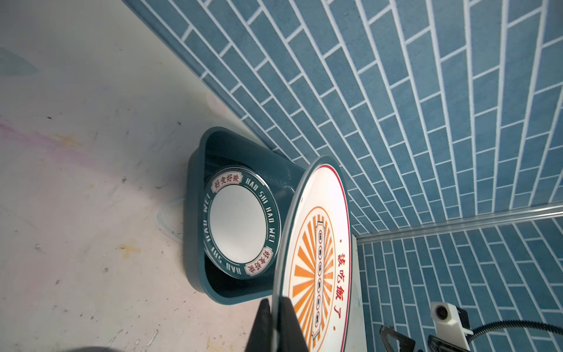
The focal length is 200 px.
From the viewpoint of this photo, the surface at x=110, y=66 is 28.6cm away.
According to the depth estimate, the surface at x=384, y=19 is 32.0cm from the camera.
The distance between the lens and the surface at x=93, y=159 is 24.3cm.
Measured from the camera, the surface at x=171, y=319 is 26.3cm away.
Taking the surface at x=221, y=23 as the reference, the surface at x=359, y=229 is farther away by 56.2cm.
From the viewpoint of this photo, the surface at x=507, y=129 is 43.7cm away.
